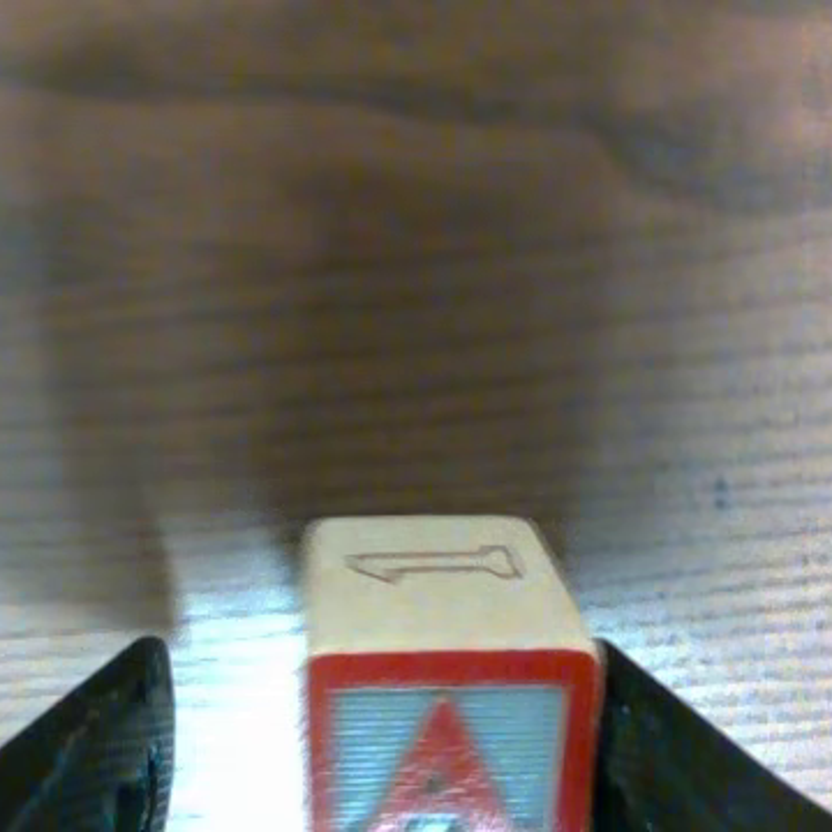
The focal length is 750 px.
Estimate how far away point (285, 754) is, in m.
0.11
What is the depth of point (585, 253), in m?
0.09
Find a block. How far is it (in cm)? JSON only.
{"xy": [454, 655], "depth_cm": 7.3}
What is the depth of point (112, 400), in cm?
9.4
